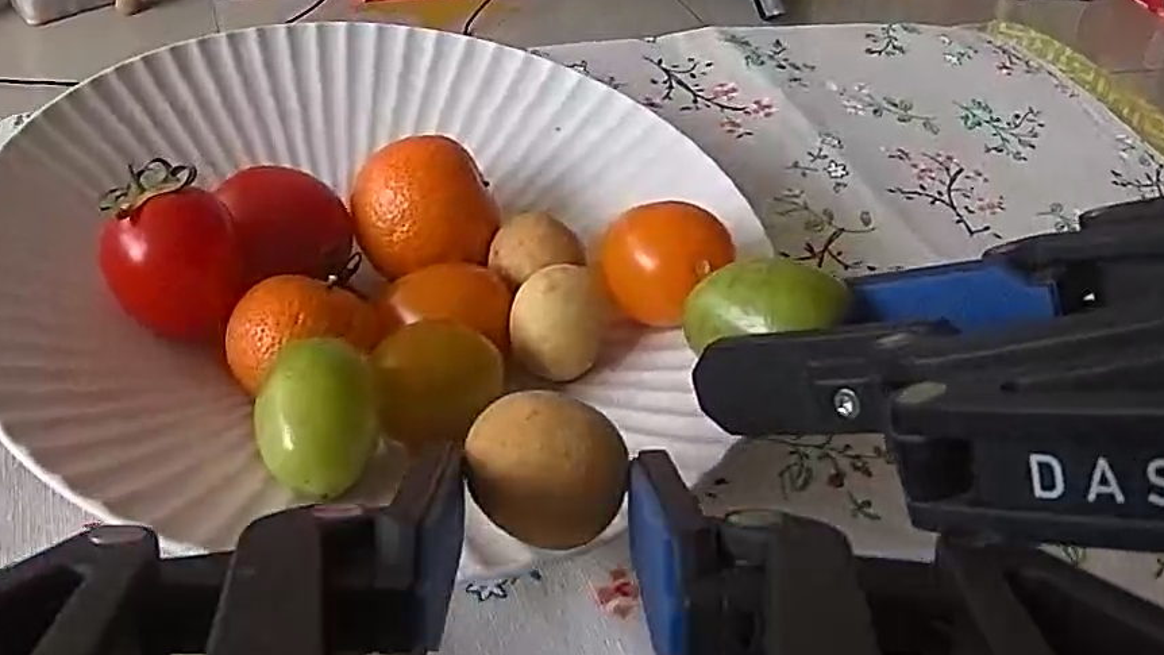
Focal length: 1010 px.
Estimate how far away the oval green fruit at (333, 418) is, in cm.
20.5
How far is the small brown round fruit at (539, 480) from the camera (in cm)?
15.5
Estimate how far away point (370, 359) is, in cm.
21.9
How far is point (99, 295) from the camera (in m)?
0.235
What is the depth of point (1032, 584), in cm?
8.5
